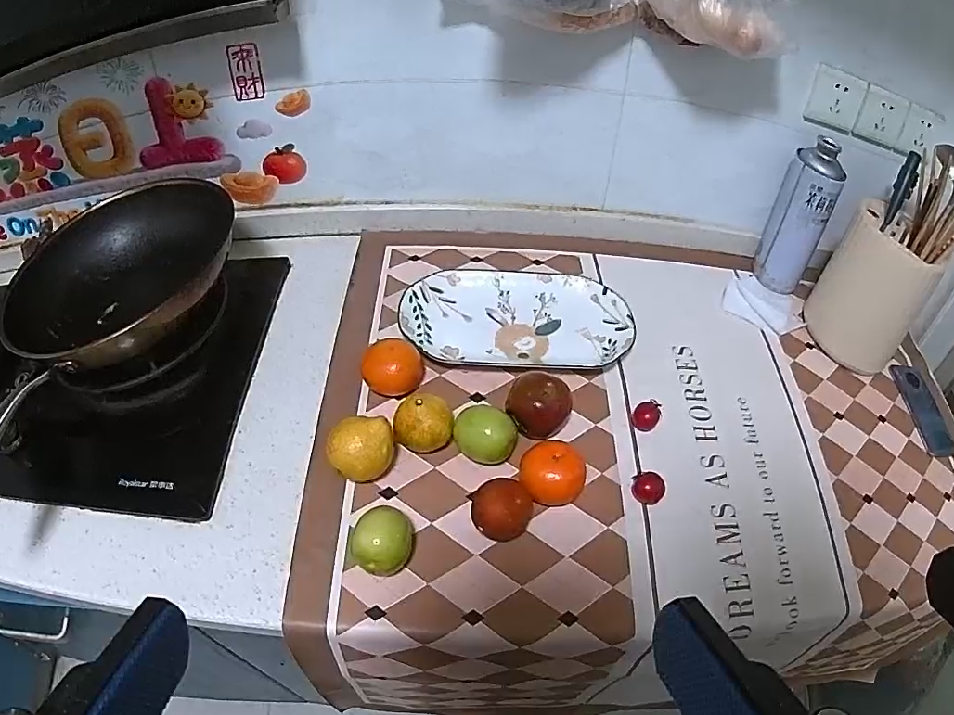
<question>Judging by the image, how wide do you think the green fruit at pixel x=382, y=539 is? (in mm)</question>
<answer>Around 57 mm</answer>
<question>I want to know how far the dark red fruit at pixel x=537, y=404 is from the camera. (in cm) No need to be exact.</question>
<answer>Around 55 cm</answer>
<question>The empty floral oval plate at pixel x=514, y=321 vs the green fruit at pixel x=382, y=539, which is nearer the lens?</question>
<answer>The green fruit</answer>
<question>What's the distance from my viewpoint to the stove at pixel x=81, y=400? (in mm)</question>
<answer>Around 624 mm</answer>
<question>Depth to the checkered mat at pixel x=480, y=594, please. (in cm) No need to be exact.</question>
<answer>Around 49 cm</answer>
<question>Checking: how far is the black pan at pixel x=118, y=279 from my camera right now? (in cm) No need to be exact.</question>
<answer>Around 66 cm</answer>
